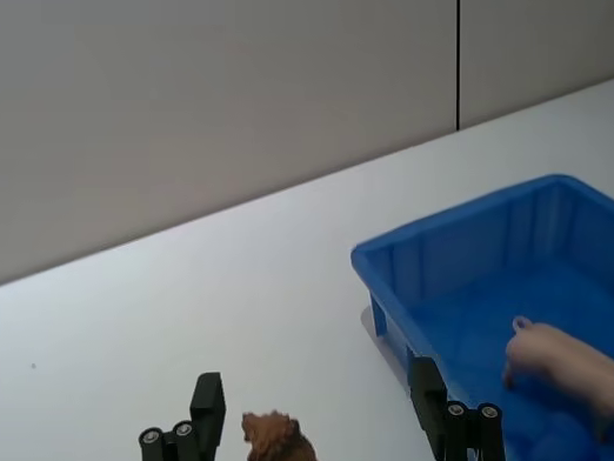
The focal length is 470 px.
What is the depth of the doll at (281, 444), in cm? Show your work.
Physical span ~ 2.9 cm
Opposite edges: (249, 452), (308, 439)
Span in the image = sqrt((308 - 249)**2 + (452 - 439)**2) = 60 px
Depth = focal length * physical span / span in the image = 470 * 2.9 / 60 = 22.7 cm
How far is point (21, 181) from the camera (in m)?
0.44
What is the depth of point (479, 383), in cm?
28.9
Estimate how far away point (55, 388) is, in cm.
35.1
